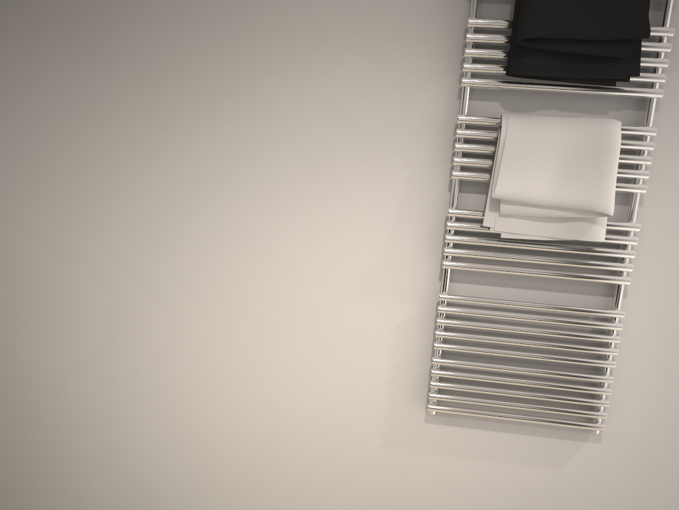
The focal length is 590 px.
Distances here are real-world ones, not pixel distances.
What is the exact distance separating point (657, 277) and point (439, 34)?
0.84m

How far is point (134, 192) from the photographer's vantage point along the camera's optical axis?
164 centimetres

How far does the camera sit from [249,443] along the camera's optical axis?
176cm

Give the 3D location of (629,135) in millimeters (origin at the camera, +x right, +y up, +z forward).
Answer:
(719, 247, 1457)

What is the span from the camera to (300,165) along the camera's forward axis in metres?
1.57

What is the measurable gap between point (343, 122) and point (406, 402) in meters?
0.80

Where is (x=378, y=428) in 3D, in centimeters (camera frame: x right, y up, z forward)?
(11, -56, 170)

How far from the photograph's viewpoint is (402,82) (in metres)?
1.50

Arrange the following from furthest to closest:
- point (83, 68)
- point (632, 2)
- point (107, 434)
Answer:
point (107, 434) → point (83, 68) → point (632, 2)

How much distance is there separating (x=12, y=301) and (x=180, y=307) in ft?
1.72

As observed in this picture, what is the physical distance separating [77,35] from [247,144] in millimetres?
538

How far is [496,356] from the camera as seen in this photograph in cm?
161

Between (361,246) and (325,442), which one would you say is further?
(325,442)

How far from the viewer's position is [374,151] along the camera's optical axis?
5.05ft

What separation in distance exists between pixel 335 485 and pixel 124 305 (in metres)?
0.82

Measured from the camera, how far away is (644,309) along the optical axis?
1.54 metres

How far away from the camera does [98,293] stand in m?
1.72

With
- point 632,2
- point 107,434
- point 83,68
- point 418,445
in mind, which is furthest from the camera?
point 107,434

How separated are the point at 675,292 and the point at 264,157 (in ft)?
3.70

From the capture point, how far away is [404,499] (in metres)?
1.73

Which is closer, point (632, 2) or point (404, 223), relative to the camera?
point (632, 2)

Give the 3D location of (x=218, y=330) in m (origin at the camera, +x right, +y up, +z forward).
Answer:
(-0.35, -0.27, 1.70)

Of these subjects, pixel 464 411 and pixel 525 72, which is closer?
pixel 525 72
